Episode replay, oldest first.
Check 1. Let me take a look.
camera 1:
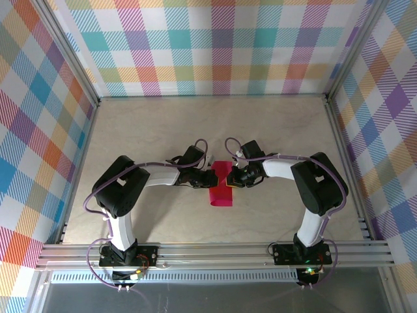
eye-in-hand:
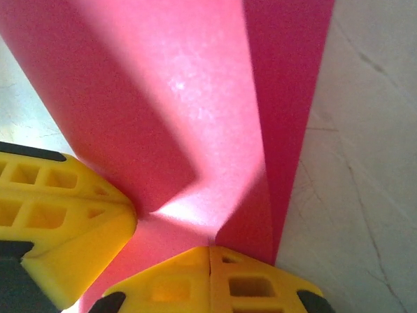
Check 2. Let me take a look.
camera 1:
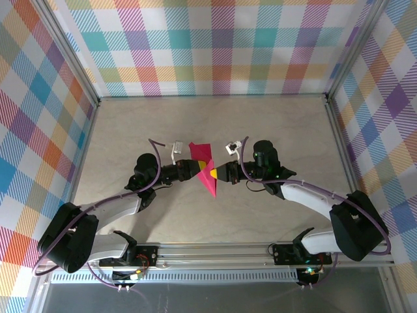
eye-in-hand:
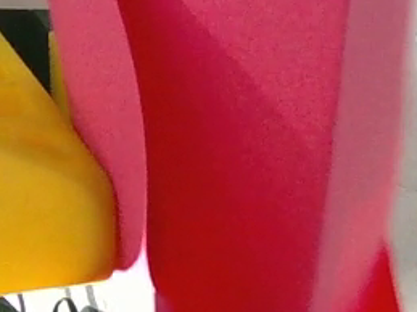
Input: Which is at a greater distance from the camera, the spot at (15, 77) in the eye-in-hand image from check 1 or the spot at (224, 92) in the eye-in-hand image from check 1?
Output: The more distant is the spot at (15, 77) in the eye-in-hand image from check 1.
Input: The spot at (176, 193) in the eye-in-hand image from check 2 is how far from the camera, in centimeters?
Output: Around 8.7 cm.
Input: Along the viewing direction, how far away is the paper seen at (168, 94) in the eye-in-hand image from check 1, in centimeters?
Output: I'd estimate 8.1 cm.
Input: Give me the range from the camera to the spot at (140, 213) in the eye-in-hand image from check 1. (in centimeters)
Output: I'd say 11.0 cm.
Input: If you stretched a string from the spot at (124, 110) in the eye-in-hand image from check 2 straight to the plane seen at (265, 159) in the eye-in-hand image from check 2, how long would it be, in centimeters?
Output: My estimate is 2.0 cm.
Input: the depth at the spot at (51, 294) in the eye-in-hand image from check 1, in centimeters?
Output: Looks like 8.7 cm.
